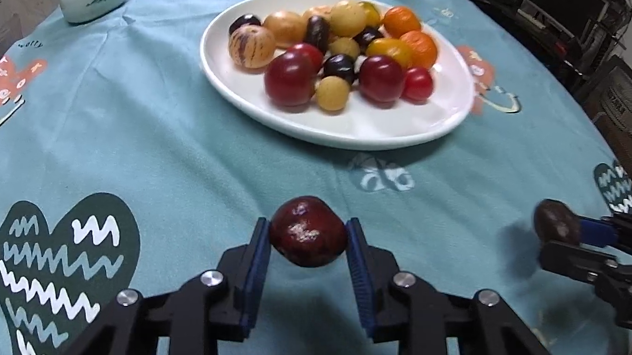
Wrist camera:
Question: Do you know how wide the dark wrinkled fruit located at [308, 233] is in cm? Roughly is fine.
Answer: 3cm.

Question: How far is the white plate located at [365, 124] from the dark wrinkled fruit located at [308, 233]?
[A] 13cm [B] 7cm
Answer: A

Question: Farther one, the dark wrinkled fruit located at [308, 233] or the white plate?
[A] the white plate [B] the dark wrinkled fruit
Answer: A

